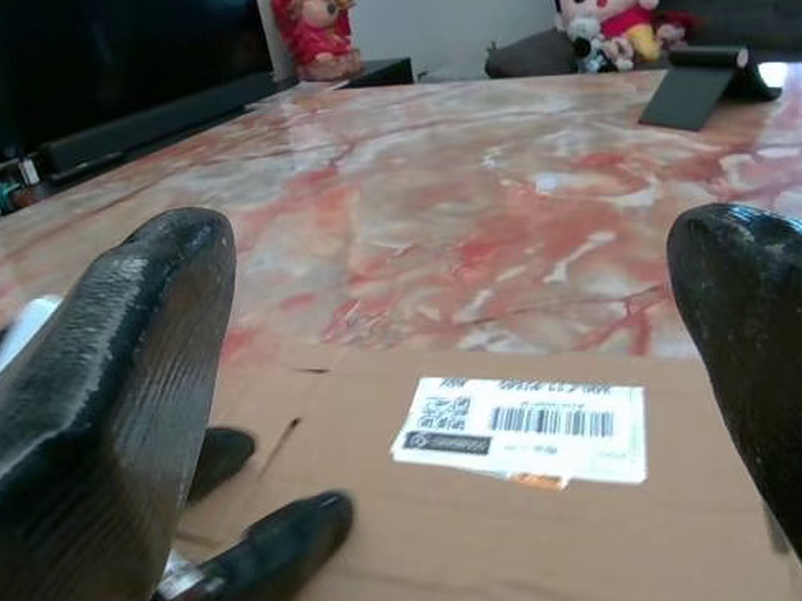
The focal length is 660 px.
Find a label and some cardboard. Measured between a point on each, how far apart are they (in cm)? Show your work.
Label: at (525, 422), depth ~ 27.9 cm
Cardboard: at (525, 550), depth ~ 22.2 cm
Gap across the image ~ 3.3 cm
Depth gap = 27.9 - 22.2 = 5.7 cm
Total distance = sqrt(gap across the image**2 + depth gap**2) = sqrt(3.3**2 + 5.7**2) = 6.6 cm
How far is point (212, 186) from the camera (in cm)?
69.4
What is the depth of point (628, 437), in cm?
26.0
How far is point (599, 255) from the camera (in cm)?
39.8
